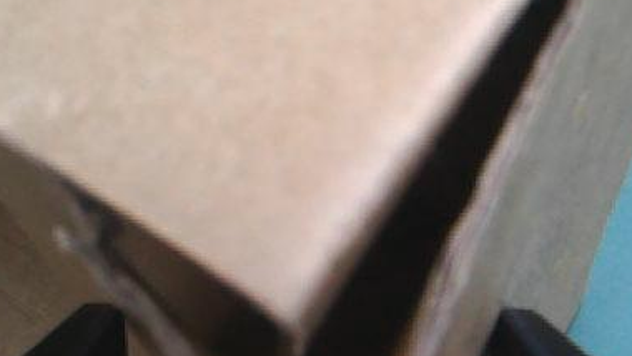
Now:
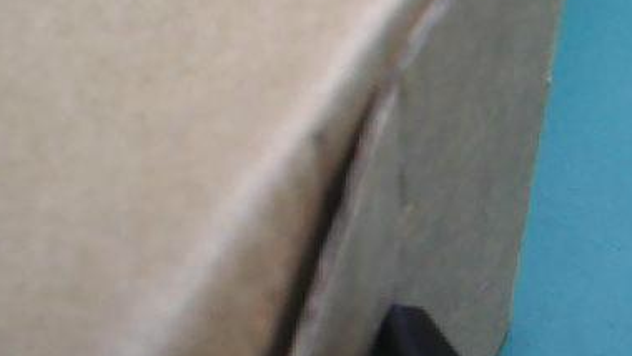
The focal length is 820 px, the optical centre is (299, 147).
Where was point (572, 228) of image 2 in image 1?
out of view
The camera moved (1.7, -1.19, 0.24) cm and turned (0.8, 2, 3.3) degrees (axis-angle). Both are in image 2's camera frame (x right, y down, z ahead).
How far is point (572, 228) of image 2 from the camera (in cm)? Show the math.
Same point in image 1: out of view, so can't triangulate
Depth ≈ 25.5 cm
